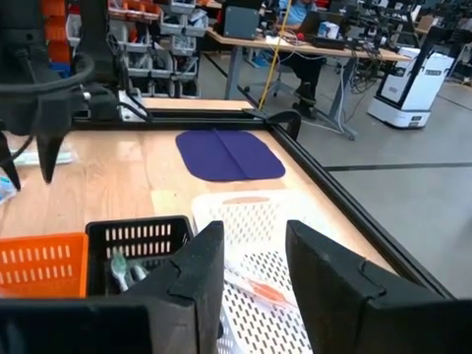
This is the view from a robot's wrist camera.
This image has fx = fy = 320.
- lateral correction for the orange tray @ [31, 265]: 0.196 metres to the left.
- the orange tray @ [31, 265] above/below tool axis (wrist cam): 0.131 metres down.
